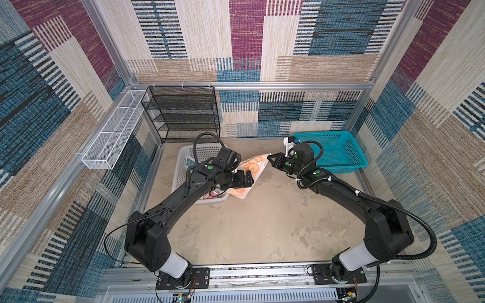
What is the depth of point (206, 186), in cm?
55.2
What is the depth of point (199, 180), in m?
0.542
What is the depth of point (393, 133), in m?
0.848
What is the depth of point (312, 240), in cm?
84.1
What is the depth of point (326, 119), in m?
1.168
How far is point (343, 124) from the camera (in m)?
1.202
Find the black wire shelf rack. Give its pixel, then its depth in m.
(190, 116), 1.130 m
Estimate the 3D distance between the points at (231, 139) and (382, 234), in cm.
96.7
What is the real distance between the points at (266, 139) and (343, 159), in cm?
47.7
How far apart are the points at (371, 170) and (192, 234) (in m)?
0.956
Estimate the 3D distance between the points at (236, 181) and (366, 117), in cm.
81.9
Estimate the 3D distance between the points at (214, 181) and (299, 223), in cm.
51.9
